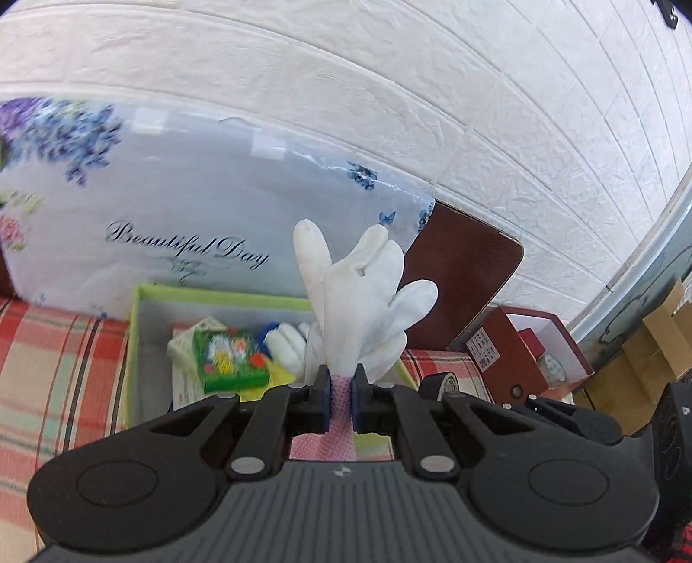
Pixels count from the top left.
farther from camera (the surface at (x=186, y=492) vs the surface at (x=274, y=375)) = the surface at (x=274, y=375)
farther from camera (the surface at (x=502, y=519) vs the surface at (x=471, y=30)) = the surface at (x=471, y=30)
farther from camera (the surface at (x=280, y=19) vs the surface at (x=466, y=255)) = the surface at (x=466, y=255)
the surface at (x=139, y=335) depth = 10.5 inches
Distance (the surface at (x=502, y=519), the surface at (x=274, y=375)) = 11.0 inches
